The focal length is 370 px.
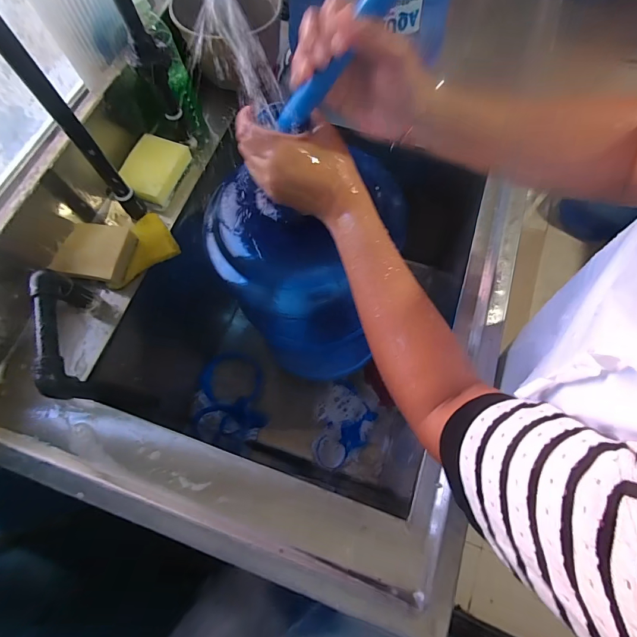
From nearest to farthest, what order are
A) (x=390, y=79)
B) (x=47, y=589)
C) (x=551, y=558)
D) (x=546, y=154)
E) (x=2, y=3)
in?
(x=551, y=558), (x=390, y=79), (x=546, y=154), (x=2, y=3), (x=47, y=589)

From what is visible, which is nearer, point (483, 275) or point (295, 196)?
point (295, 196)

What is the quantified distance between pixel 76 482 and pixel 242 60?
0.472 m

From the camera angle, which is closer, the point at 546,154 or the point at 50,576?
the point at 546,154

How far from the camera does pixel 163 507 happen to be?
421mm

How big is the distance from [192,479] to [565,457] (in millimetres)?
383

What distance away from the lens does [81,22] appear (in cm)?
49.5

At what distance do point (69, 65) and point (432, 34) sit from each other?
0.576 m

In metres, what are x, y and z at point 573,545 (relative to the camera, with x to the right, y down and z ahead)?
(0.121, 0.107, 0.173)

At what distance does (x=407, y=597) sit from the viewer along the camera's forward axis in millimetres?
381

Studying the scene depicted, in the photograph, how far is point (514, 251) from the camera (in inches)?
20.09

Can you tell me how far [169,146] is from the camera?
56.2 centimetres

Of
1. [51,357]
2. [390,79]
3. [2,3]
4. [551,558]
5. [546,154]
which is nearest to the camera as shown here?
[551,558]

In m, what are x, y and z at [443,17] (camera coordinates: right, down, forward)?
(0.190, -0.458, 0.543)

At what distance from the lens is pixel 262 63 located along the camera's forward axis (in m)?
0.266

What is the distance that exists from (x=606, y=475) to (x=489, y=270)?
0.367 meters

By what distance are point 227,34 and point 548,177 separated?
0.299 metres

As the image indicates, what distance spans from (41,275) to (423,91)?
17.58 inches

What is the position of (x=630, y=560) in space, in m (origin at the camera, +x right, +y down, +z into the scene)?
(0.127, 0.098, 0.148)

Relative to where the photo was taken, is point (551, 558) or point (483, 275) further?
point (483, 275)

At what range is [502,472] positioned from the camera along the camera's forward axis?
0.221m

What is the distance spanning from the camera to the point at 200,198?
60.2 centimetres

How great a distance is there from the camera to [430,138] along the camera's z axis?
32.9 centimetres
